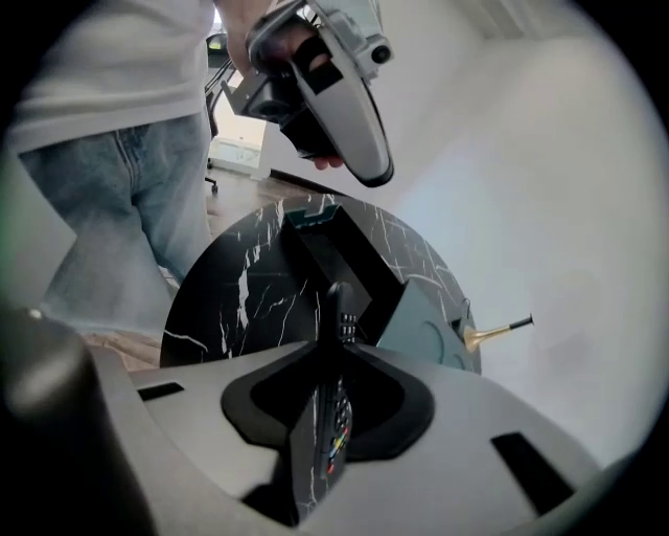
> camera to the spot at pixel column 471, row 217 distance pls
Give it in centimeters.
about 53.8 cm
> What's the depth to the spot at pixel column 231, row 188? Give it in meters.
about 1.083 m
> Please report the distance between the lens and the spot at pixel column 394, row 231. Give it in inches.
about 18.0 in
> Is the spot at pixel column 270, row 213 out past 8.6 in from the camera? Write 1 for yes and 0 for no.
1
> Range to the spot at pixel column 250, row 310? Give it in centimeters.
about 19.7 cm
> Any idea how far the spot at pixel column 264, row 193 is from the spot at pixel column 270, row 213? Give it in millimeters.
about 1155 mm
